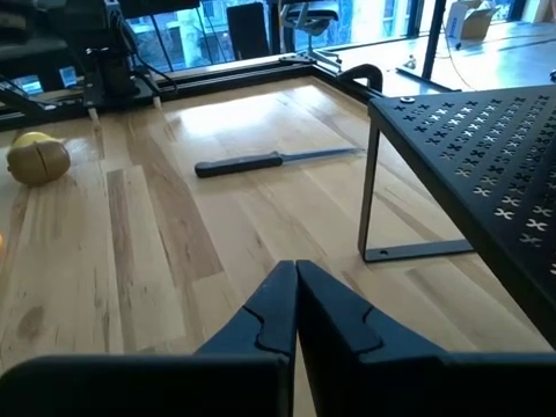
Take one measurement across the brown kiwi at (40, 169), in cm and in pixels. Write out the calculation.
Real size ~ 5.1 cm
Opposite edges: (33, 142), (44, 184)
Size in pixels = sqrt((44 - 33)**2 + (184 - 142)**2) = 43 px
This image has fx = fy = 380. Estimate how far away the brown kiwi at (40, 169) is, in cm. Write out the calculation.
Depth = focal length * real size / size in pixels = 380 * 5.1 / 43 = 45.1 cm
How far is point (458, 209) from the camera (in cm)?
15.7
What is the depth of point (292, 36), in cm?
342.0
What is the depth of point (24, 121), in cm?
61.2
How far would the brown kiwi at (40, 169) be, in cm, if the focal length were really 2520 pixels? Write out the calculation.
Depth = focal length * real size / size in pixels = 2520 * 5.1 / 43 = 298.9 cm
